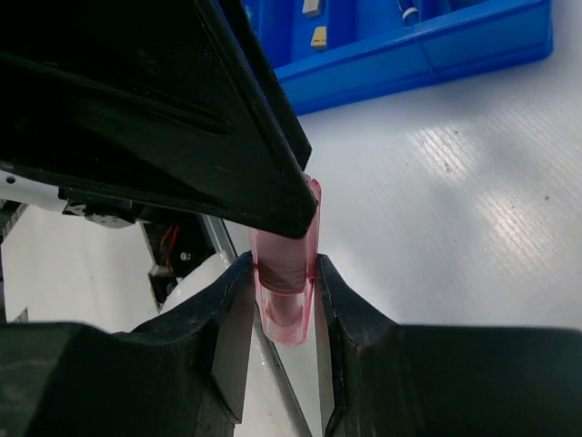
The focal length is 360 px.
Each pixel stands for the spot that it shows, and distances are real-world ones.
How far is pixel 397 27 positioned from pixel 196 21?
32.5 centimetres

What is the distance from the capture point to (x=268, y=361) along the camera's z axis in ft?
1.208

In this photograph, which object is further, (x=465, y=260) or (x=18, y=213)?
(x=18, y=213)

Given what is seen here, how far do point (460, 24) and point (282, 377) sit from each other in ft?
1.121

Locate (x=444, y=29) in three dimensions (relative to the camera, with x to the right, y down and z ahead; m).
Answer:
(0.100, -0.129, 0.244)

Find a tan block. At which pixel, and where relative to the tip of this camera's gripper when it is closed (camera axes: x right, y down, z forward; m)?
(317, 36), offset (0.026, -0.213, 0.236)

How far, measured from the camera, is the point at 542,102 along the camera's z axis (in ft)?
0.899

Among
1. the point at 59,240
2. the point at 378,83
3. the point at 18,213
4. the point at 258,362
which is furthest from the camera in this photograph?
the point at 18,213

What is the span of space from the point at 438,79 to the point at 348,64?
8.5 centimetres

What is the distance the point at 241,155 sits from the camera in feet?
0.302

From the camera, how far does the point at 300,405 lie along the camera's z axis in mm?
346

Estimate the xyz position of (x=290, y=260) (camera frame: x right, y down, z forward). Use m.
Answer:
(-0.003, 0.017, 0.135)

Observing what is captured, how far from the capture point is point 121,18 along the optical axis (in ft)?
0.252

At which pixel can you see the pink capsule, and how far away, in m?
(285, 305), 0.150 m

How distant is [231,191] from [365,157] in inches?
10.72

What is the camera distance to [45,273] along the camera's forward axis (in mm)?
686

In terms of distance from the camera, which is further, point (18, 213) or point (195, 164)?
point (18, 213)

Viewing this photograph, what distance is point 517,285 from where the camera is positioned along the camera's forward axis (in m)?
0.264

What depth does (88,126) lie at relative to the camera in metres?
0.086
